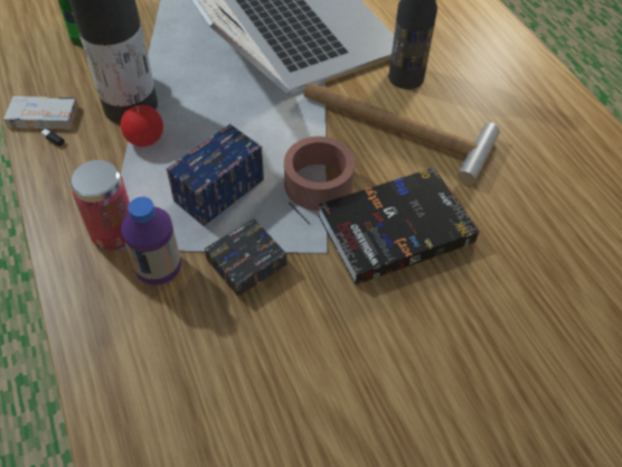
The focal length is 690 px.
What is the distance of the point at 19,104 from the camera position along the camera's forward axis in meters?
1.069

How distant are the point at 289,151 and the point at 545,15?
198.2cm

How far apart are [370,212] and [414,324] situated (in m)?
0.166

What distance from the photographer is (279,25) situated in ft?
3.939

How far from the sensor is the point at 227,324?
2.854 ft

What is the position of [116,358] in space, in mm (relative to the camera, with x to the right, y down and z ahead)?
(-238, 153, 839)

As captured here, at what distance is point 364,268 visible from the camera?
0.890 m

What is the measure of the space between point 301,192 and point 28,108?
46.8cm

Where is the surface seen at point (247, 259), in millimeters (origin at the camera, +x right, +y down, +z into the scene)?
(-82, 33, 891)

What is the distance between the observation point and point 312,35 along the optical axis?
118.5cm

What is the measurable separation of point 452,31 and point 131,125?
59.3 cm

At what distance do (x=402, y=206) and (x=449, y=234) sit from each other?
75mm

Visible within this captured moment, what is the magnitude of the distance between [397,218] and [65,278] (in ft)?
1.482

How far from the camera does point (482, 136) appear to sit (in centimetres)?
103.1

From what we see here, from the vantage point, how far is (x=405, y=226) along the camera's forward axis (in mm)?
930

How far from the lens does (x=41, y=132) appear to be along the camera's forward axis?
1049mm

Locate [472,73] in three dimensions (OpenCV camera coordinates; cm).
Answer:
(27.0, -26.7, 115.4)

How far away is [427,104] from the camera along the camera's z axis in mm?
1109
